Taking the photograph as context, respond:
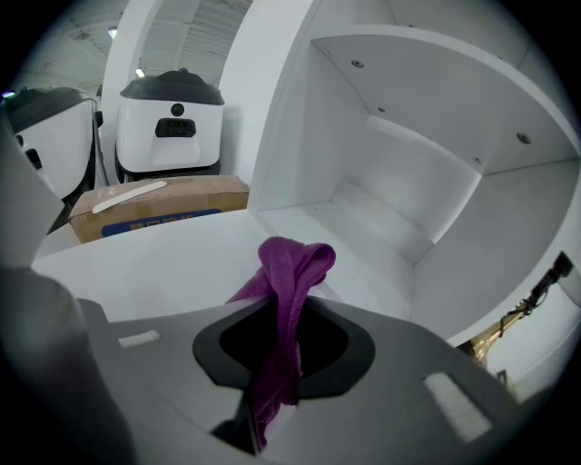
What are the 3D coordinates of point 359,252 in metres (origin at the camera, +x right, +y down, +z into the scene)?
(0.111, 0.040, 0.203)

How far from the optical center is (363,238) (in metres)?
0.242

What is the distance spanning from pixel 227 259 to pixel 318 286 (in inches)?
3.98

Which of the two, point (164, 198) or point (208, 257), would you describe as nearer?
point (208, 257)

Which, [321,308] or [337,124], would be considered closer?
[321,308]

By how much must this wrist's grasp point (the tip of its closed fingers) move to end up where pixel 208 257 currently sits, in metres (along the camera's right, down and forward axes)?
(-0.078, -0.022, 0.024)

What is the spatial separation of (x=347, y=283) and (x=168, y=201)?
1.502ft

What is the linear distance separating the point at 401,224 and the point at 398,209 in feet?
0.114

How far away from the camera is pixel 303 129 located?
153mm

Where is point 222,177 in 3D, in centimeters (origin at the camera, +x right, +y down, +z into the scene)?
(-26.1, -19.9, 49.3)

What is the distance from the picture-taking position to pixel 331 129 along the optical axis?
181 millimetres

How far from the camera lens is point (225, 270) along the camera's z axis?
0.127 m

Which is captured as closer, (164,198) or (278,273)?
(278,273)

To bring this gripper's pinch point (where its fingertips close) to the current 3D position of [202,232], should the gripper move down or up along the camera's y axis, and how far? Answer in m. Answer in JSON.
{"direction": "up", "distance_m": 0.047}

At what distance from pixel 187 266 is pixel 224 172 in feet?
3.025

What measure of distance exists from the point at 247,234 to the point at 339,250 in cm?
13.3

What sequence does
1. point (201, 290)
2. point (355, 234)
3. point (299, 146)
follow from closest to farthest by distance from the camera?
point (201, 290) → point (299, 146) → point (355, 234)

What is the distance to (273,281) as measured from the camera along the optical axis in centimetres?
9.6

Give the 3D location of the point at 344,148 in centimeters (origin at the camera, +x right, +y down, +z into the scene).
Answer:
(10.8, -15.6, 23.6)

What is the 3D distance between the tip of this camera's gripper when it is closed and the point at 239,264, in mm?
57

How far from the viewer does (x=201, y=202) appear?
0.378 metres

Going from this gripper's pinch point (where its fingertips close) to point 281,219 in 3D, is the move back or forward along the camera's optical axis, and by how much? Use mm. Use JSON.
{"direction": "forward", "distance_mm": 103}

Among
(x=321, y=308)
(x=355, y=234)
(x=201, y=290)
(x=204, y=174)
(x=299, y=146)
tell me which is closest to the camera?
(x=321, y=308)

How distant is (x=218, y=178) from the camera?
476 mm

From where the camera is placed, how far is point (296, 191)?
0.227 metres

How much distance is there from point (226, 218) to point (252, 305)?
5.50 inches

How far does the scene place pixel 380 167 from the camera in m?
0.259
